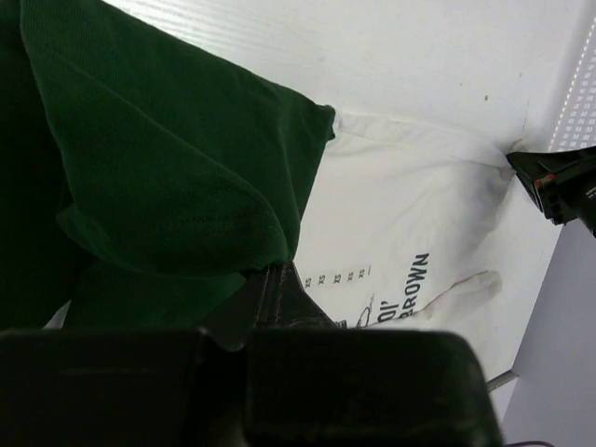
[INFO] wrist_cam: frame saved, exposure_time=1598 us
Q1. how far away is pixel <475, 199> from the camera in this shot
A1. 47.0 cm

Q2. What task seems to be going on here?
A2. Garments or cloths seem to be getting sorted or folded on a pale surface.

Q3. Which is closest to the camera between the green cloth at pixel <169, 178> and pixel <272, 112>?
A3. The green cloth at pixel <169, 178>

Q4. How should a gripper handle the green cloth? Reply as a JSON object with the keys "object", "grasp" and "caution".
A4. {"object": "green cloth", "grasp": "pinch a raised fold or a loose edge", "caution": "lift slowly so it does not drag the white fabric beneath it"}

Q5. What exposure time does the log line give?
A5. The log line gives an exposure time of 1598 us.

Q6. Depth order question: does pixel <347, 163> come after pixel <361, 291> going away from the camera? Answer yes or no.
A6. No

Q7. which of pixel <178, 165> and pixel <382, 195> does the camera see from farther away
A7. Pixel <382, 195>

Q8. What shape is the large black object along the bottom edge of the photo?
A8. It is a wide, roughly rectangular block with rounded corners.

